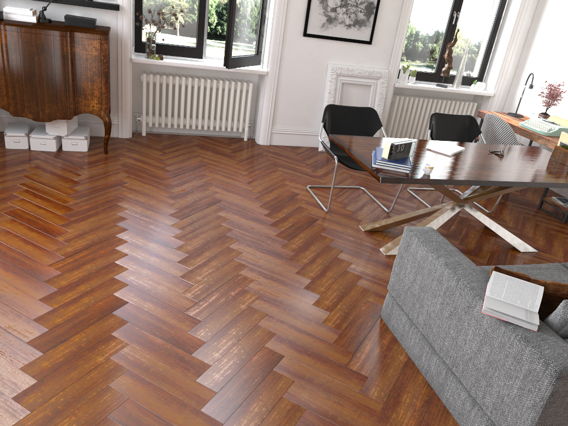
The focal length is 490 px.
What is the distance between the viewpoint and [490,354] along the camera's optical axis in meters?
2.21

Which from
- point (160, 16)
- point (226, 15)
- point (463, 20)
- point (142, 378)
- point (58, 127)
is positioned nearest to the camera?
point (142, 378)

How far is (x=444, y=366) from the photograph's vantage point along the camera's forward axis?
2.53m

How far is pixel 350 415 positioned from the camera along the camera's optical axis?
7.78ft

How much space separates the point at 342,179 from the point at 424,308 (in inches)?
115

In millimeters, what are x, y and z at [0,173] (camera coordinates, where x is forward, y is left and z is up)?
(4347, 2503, 441)

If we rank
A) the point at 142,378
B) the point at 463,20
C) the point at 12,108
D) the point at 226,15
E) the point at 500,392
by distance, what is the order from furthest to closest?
the point at 226,15, the point at 463,20, the point at 12,108, the point at 142,378, the point at 500,392

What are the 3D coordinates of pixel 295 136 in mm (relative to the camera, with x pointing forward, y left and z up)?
(6310, -146, 1116)

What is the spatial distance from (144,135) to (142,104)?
0.37 metres

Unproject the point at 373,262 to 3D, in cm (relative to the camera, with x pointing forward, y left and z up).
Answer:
(380, -69, -30)

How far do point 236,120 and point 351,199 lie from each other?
2038 millimetres

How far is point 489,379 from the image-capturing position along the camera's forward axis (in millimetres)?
2211

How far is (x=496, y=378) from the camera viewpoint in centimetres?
217

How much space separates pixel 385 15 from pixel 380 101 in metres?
1.02

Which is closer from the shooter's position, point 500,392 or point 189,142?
point 500,392

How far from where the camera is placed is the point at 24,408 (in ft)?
7.07

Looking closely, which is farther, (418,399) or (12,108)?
(12,108)

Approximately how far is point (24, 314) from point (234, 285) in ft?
4.06

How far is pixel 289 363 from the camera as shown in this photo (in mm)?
2645

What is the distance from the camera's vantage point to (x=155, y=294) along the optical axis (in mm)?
3045

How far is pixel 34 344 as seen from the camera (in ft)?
8.26

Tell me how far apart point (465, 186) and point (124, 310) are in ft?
14.3

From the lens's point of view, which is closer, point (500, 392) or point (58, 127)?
point (500, 392)
